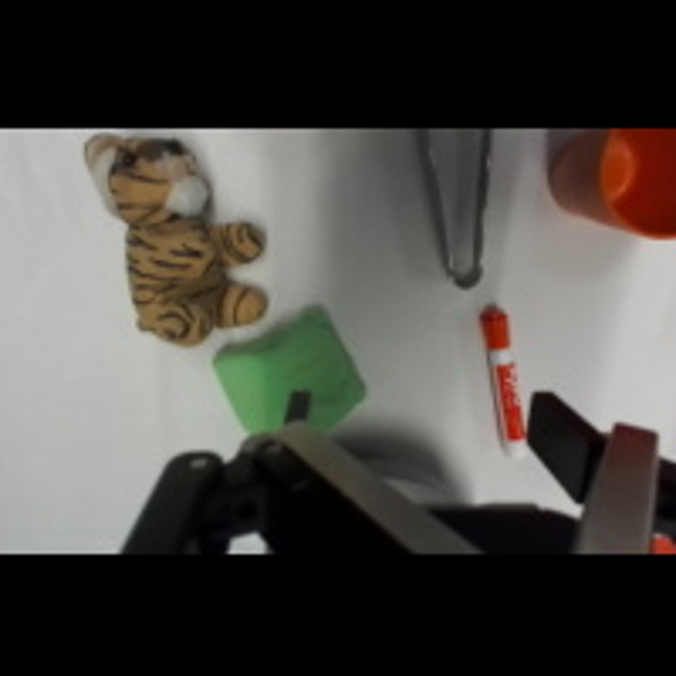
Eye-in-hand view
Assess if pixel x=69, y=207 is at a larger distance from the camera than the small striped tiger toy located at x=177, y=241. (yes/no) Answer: Yes.
